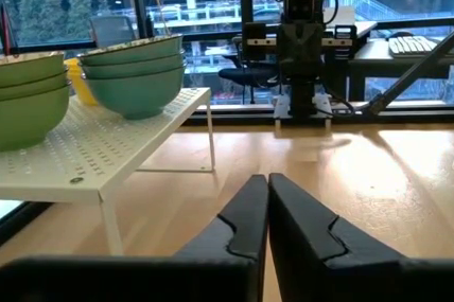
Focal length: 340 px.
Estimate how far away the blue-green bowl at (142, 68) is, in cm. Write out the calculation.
Physical span ≈ 10.4 cm
Edges: (84, 73), (183, 62)
Span in pixels = √((183 - 84)² + (73 - 62)²) = 100 px
Depth = focal length × physical span / span in pixels = 340 × 10.4 / 100 = 35.4 cm
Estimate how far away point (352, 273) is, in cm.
4.6
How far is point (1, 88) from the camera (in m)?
0.283
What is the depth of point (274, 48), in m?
0.600
